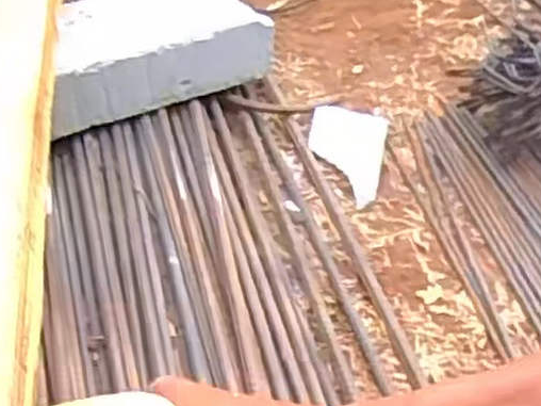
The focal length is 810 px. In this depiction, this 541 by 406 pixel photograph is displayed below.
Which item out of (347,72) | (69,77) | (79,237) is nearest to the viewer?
(79,237)

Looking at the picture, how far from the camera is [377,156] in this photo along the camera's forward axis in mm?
1099

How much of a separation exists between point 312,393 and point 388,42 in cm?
69.6

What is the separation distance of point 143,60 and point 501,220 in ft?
1.597

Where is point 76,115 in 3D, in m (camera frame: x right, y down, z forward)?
(-0.254, -0.114, 1.059)

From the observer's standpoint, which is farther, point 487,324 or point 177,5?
point 177,5

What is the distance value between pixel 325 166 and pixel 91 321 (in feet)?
1.284

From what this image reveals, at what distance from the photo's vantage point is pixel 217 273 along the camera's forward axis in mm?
926

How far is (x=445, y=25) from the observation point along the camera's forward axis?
1.346 metres

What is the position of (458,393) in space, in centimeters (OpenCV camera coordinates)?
(6.8, 7.0, 30.0)

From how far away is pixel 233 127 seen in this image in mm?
1139

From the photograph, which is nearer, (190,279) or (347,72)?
(190,279)

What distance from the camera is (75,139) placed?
1.054m

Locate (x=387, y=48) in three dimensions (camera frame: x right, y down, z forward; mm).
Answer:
(179, -238, 1317)

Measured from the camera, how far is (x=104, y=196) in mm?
995

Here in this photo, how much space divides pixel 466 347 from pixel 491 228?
0.633 feet

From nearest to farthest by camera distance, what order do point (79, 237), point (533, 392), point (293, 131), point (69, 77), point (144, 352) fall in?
point (533, 392), point (144, 352), point (79, 237), point (69, 77), point (293, 131)

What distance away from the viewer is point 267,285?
3.023ft

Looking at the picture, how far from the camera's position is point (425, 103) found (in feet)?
3.926

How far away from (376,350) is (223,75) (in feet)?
1.503

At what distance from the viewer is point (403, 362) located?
838mm

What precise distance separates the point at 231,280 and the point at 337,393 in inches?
7.41

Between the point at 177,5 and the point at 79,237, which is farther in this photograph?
the point at 177,5
